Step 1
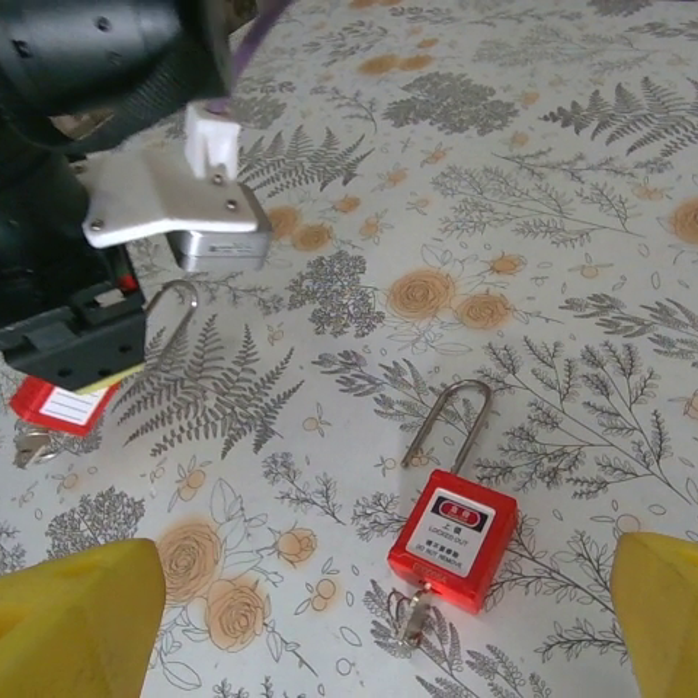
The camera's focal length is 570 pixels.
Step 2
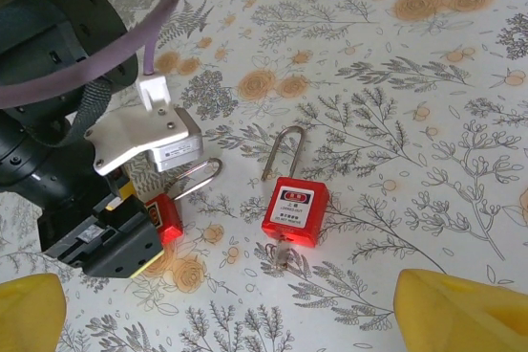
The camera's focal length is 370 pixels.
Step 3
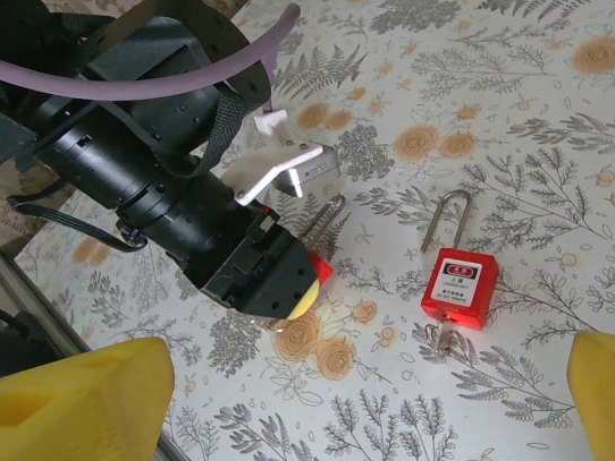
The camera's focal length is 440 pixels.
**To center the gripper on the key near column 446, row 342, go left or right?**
Right

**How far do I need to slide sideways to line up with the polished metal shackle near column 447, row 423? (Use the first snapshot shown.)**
Right 1.3 inches

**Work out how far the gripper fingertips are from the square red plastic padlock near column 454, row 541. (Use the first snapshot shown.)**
About 5.5 inches

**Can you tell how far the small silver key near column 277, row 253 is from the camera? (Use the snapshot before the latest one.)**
About 10.3 inches

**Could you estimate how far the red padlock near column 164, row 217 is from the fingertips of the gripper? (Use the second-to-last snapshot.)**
About 9.3 inches

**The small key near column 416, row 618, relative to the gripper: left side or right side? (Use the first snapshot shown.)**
Right

